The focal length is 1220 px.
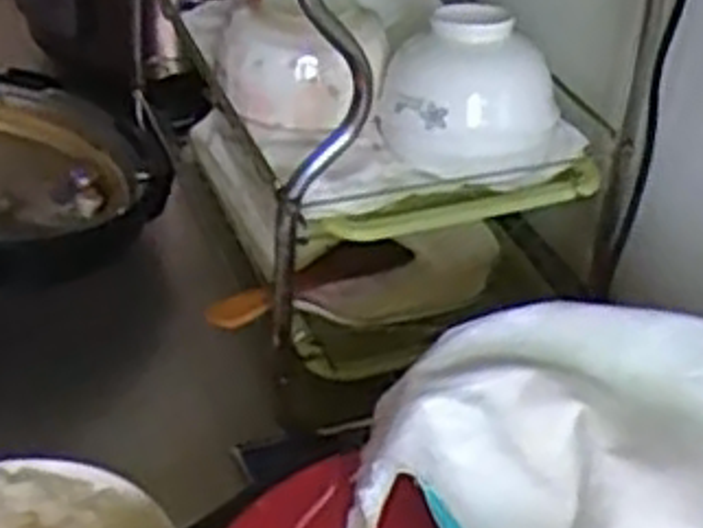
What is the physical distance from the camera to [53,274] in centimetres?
87.4

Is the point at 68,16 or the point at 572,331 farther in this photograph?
the point at 68,16

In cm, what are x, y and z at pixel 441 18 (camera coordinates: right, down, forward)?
(5.9, -16.3, 80.2)

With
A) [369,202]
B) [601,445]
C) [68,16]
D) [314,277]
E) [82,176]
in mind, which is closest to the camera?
[601,445]

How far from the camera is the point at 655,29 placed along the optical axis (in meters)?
0.75

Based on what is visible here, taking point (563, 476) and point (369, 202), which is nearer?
point (563, 476)

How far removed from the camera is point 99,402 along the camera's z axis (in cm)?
95.1

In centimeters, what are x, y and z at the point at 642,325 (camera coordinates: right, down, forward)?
(14.5, 3.0, 60.4)

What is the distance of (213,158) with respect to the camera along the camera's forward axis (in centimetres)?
98.5

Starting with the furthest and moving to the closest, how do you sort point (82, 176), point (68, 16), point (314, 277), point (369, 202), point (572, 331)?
point (68, 16)
point (82, 176)
point (314, 277)
point (369, 202)
point (572, 331)

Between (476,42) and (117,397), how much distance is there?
38.7 cm

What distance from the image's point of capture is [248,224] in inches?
36.87

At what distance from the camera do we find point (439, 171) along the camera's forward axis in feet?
2.56

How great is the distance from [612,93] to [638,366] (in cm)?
28.8

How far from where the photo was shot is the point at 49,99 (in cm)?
102.9

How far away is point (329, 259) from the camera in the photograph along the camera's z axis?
0.88 m

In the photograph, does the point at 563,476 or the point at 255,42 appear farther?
the point at 255,42

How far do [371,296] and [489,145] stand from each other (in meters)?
0.15

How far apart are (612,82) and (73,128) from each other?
459 millimetres

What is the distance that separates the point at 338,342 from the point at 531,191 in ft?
0.53

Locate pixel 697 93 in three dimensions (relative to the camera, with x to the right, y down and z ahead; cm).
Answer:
(23.5, -11.6, 81.4)

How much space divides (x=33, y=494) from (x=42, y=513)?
2.0 cm

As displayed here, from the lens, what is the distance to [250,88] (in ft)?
2.77
